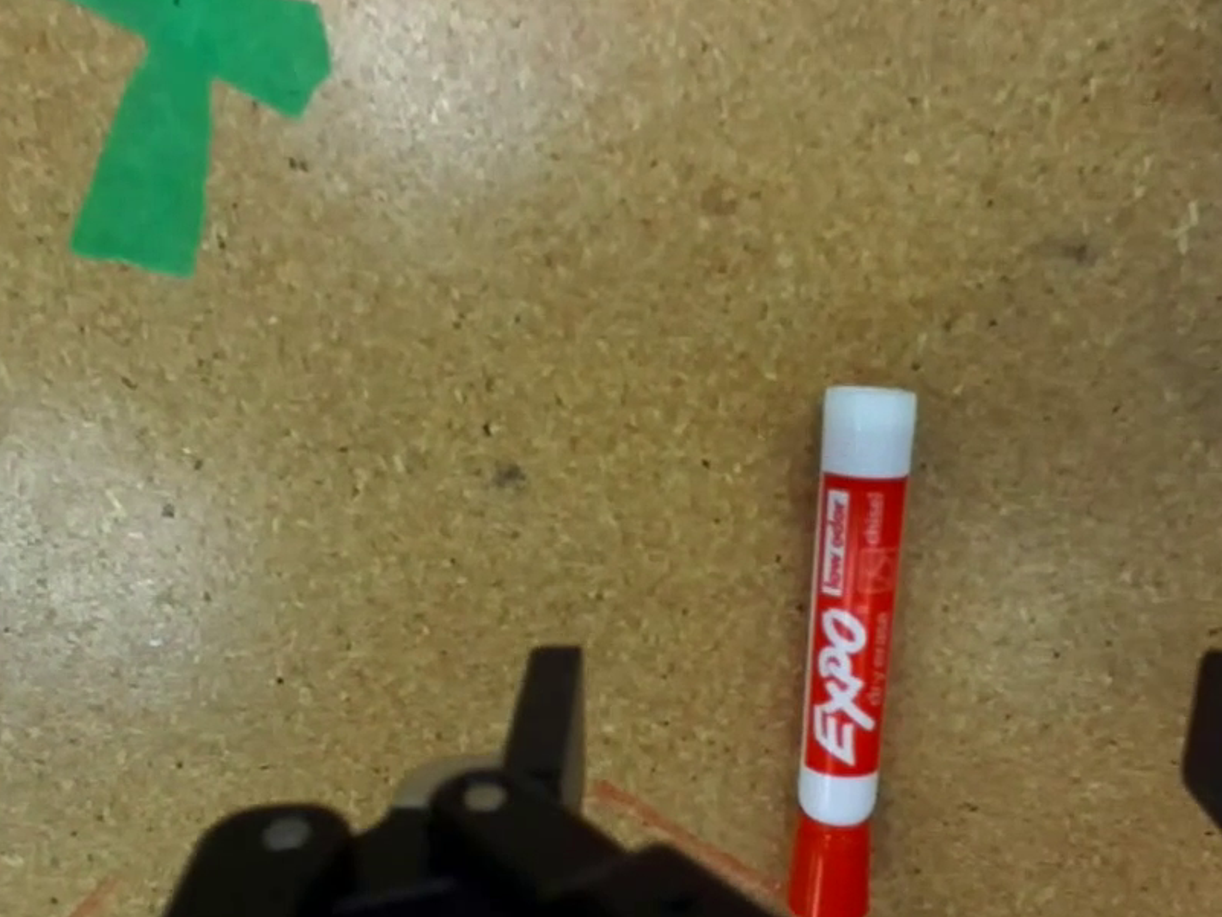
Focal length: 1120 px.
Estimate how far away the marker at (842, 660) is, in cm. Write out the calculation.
Physical size ≈ 1.6 cm
Opposite edges: (812, 658), (888, 664)
Apparent size = √((888 − 812)² + (664 − 658)²) = 76 px
Depth = focal length × physical size ÷ apparent size = 1120 × 1.6 ÷ 76 = 23.6 cm
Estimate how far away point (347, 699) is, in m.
0.246
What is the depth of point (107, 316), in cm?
22.3
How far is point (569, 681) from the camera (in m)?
0.143
